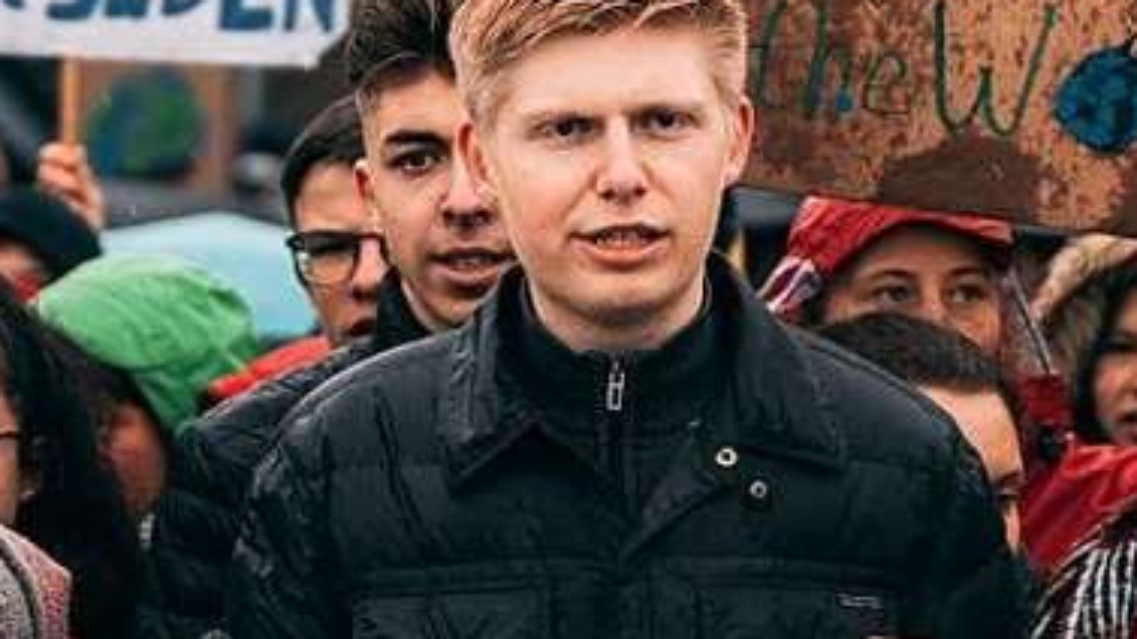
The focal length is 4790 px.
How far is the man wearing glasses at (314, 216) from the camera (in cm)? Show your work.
Opposite edges: (345, 97), (314, 361)
Physical span ~ 30.9 cm
Apparent span = sqrt((345 - 314)**2 + (361 - 97)**2) = 266 px
Depth = focal length * physical span / apparent span = 4790 * 30.9 / 266 = 556.4 cm
